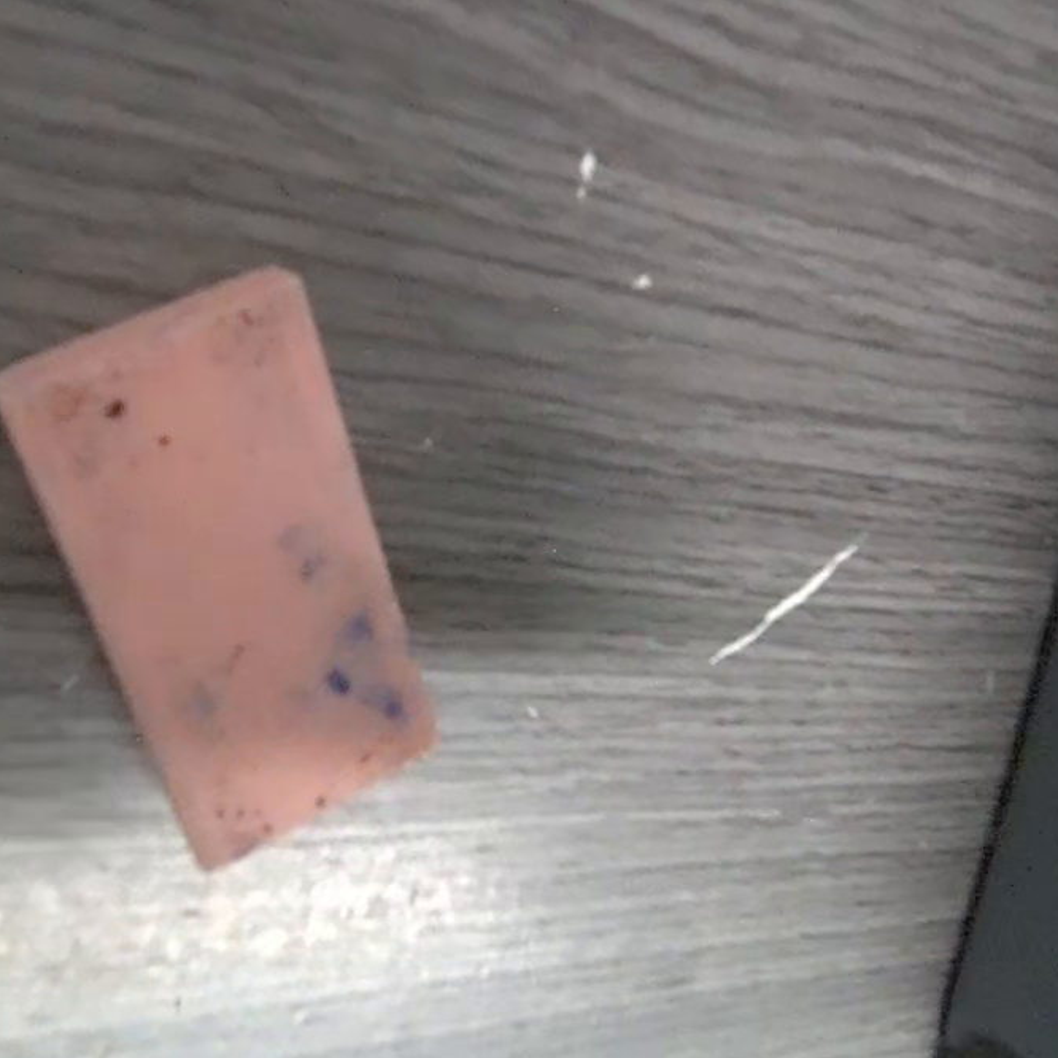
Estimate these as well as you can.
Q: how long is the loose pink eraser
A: 4.5 centimetres
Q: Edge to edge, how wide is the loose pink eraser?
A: 2.5 centimetres
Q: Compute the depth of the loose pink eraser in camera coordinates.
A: 8.8 centimetres
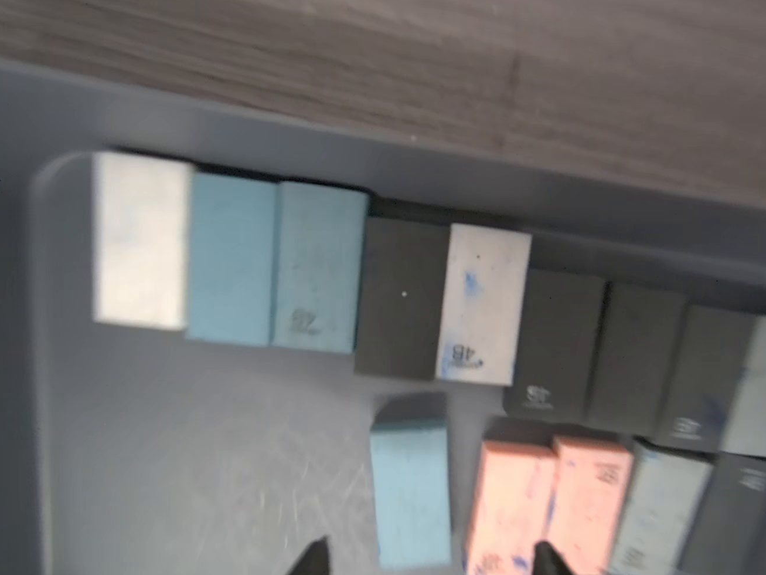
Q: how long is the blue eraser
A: 4.6 centimetres
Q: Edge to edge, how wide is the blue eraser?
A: 2.4 centimetres
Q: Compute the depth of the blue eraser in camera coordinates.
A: 12.7 centimetres
